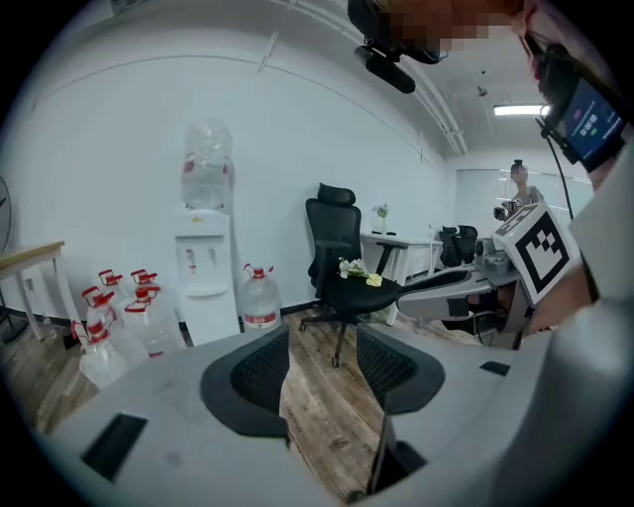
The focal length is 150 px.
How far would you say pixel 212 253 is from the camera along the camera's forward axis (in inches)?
25.62

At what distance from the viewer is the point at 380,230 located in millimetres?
1432

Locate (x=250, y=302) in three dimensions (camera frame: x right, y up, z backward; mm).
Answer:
(-409, -292, -821)

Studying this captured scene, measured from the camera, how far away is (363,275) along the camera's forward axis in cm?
103.5

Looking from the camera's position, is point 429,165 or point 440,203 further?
point 440,203

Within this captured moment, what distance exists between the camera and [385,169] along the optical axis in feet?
4.892

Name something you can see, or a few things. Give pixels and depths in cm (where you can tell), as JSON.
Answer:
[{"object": "water dispenser", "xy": [206, 272]}, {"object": "black office chair", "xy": [347, 291], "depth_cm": 83.4}]

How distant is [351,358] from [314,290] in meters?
0.671

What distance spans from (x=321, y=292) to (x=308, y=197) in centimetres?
72.5

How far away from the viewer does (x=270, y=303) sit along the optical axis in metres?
0.870

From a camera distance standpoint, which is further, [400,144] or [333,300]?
[400,144]

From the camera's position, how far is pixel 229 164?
68.3 cm

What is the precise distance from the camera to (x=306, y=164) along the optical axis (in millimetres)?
1050

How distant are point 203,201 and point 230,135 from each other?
401mm

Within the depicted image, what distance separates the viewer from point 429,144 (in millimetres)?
1972

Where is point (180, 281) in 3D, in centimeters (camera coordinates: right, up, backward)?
(-68.9, -14.1, -58.3)

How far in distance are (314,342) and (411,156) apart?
8.346ft

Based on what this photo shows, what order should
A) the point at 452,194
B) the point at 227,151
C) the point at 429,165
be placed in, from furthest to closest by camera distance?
the point at 452,194
the point at 429,165
the point at 227,151
